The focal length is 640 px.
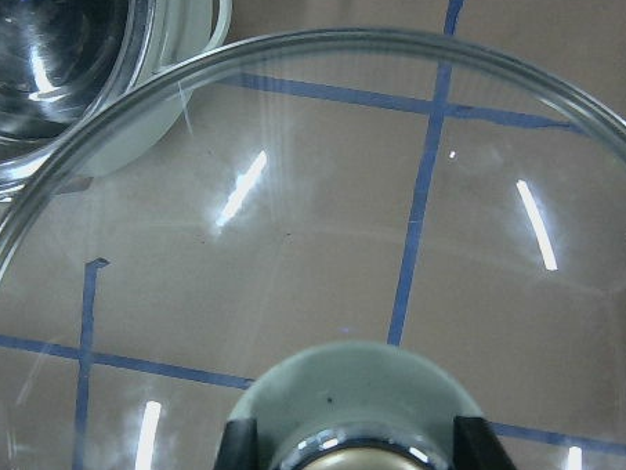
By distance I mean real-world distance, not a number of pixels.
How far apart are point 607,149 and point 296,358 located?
11.8cm

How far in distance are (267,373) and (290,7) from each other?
1.132 feet

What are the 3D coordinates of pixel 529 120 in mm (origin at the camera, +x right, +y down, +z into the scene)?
(146, -77, 429)

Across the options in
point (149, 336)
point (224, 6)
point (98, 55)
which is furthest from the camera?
point (149, 336)

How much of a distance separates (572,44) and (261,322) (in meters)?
0.300

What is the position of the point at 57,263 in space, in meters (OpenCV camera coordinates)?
(-0.181, 0.020, 0.452)

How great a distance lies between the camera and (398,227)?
47.2 cm

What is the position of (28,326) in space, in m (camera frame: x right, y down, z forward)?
(-0.207, 0.067, 0.465)

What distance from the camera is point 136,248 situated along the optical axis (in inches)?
17.87

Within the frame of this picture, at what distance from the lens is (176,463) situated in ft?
1.588

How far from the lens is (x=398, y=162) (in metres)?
0.458

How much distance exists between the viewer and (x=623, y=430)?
1.588ft

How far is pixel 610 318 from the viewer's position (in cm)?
46.4

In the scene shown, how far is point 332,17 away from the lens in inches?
17.43

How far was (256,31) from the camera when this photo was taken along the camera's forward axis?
1.477 feet

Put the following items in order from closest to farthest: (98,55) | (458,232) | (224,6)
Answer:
(224,6)
(98,55)
(458,232)

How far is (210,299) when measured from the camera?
0.493 m

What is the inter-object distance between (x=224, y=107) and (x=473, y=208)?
7.53 inches

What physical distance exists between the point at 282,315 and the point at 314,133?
0.145 metres

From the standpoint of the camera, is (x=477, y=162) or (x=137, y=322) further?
(x=137, y=322)

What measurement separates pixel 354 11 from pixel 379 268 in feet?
0.612

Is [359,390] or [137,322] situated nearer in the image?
[359,390]

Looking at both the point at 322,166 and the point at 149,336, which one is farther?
the point at 149,336
